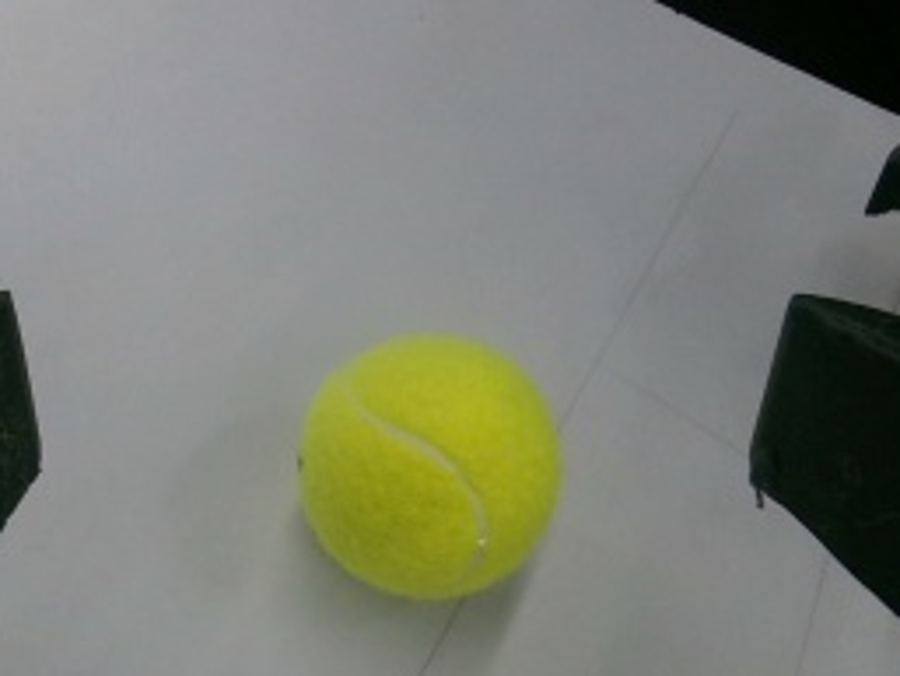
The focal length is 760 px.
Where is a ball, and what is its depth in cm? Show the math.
Location: (432, 464)
Endpoints: (430, 334), (430, 600)
Span in pixels = 600 - 334 = 266 px
Physical span ≈ 6.3 cm
Depth = focal length × physical span / span in pixels = 760 × 6.3 / 266 = 18.0 cm
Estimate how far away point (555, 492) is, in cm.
18.3
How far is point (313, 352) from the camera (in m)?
0.25
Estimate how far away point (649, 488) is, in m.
0.24
